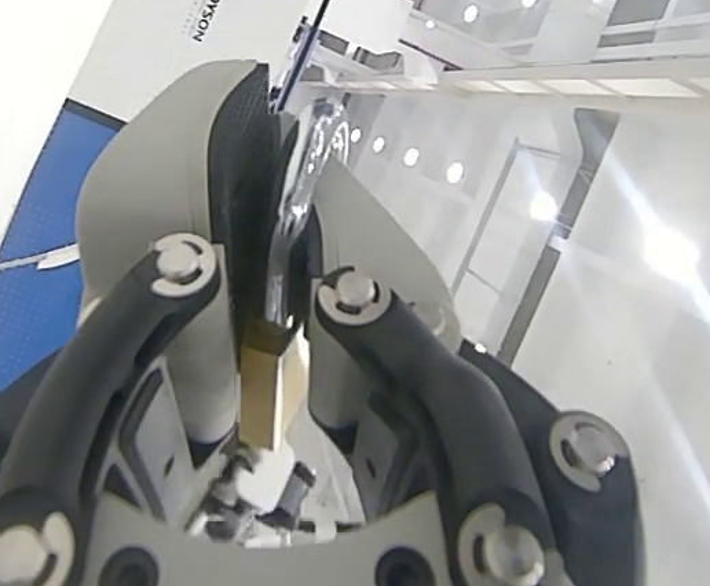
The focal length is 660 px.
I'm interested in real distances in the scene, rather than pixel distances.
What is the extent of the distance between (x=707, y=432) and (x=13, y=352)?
4.067 metres

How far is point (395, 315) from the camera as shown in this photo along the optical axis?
94 mm

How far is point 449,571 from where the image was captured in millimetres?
70

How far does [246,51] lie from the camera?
2.992 m

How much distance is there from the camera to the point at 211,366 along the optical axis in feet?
0.316

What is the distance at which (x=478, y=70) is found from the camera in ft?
17.996

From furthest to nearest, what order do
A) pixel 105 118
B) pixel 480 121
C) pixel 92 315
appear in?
pixel 480 121 → pixel 105 118 → pixel 92 315

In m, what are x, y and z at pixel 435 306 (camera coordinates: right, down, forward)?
(0.012, 0.002, 0.105)

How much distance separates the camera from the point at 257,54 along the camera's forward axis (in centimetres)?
300.5

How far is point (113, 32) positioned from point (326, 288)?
3197mm

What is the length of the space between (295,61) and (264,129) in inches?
126.93

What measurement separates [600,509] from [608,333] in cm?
515.2

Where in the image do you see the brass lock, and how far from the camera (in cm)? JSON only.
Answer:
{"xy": [267, 383], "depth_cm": 12.0}

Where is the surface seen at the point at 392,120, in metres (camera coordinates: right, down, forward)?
(0.399, -1.711, 6.540)

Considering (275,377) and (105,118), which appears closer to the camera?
(275,377)

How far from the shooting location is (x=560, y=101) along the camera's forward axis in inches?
205.27

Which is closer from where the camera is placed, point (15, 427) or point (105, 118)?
point (15, 427)

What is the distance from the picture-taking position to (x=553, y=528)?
0.080 metres
